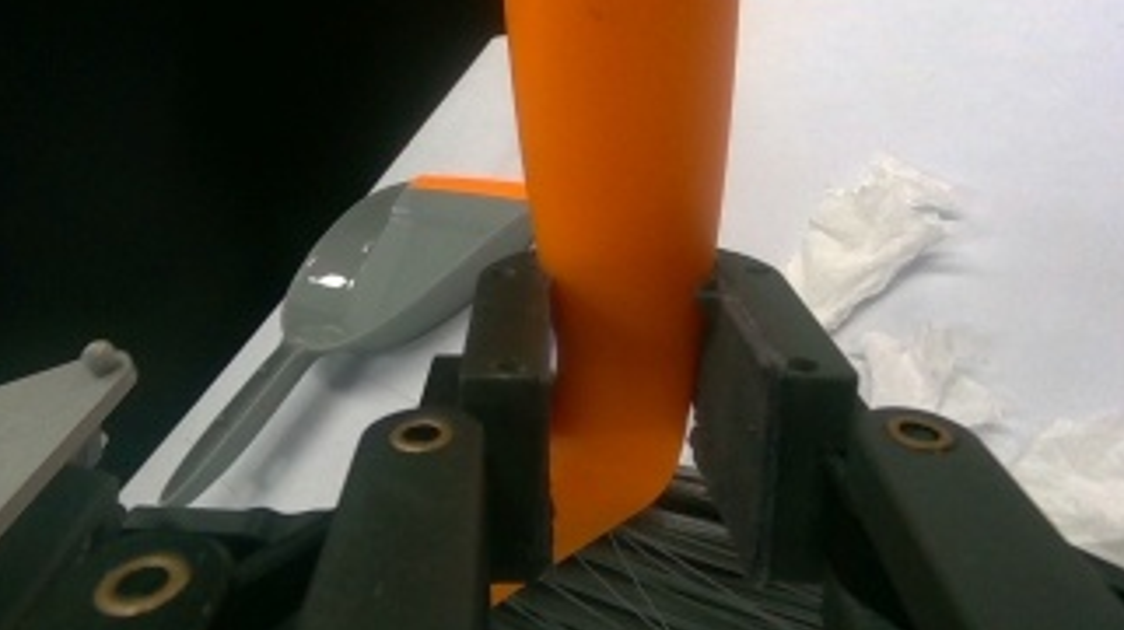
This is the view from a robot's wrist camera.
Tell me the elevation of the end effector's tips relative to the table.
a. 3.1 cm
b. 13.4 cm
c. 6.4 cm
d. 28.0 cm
b.
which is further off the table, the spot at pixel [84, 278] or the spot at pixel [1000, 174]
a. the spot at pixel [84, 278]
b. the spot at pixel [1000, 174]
a.
